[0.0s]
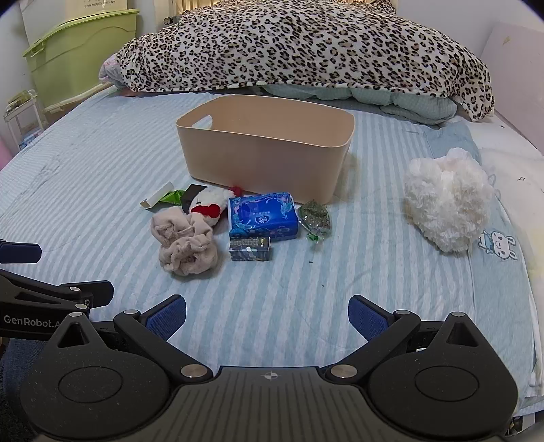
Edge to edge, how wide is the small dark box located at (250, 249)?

1.2 inches

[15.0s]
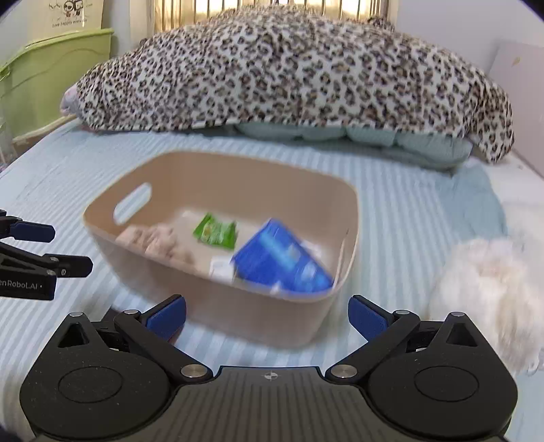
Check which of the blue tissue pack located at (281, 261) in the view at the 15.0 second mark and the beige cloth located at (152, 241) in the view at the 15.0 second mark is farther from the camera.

the beige cloth

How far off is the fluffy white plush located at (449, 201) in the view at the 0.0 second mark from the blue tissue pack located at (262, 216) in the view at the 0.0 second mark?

11.2 inches

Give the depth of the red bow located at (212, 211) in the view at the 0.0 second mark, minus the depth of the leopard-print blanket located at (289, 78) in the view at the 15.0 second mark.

-6.7 inches

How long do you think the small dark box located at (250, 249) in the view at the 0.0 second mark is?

2.2 inches

